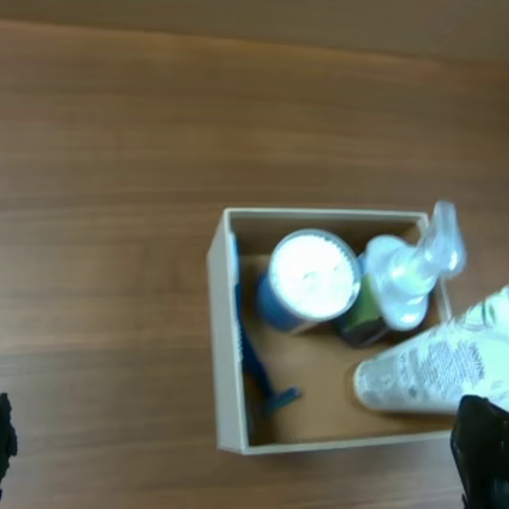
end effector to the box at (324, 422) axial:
0.245 m
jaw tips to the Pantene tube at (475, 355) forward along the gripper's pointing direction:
0.160 m
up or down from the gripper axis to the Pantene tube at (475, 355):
down
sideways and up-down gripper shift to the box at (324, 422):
0.083 m to the right / 0.255 m down
